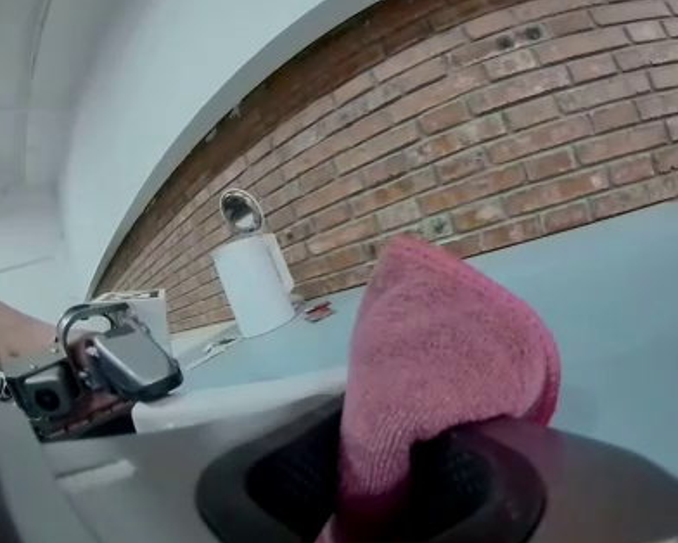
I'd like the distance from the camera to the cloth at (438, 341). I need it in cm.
8.2
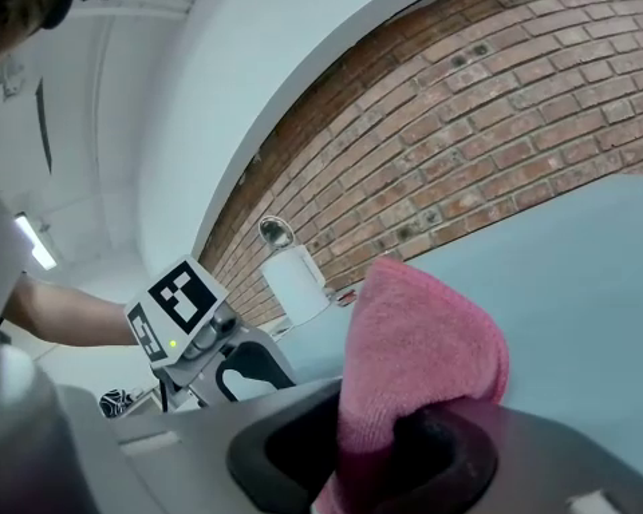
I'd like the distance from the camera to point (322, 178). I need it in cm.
69.4
